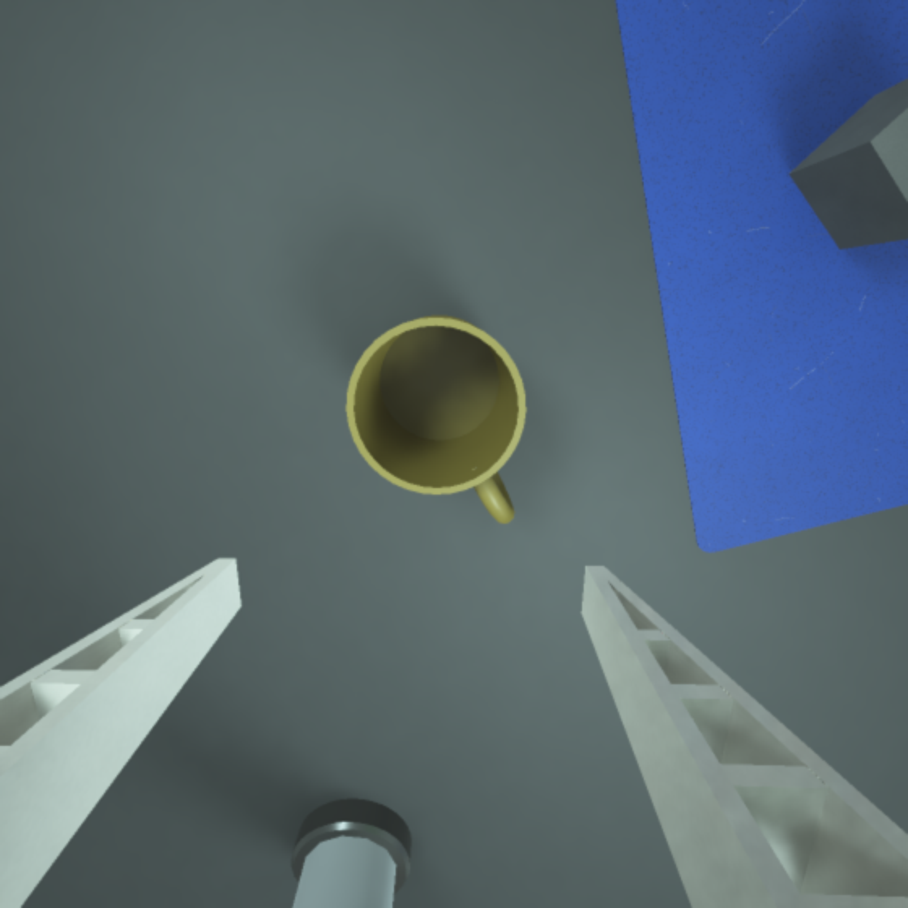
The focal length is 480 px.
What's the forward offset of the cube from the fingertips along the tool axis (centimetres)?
15.8 cm
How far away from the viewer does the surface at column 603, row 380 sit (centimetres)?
28.0 cm
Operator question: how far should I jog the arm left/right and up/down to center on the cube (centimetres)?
18.8 cm right / 11.5 cm up
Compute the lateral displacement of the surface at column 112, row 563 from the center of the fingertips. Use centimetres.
21.5 cm left
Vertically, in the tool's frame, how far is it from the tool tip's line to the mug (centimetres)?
0.3 cm up
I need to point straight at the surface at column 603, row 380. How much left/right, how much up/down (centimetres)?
9.2 cm right / 1.9 cm up
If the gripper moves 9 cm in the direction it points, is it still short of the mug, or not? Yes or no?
Yes
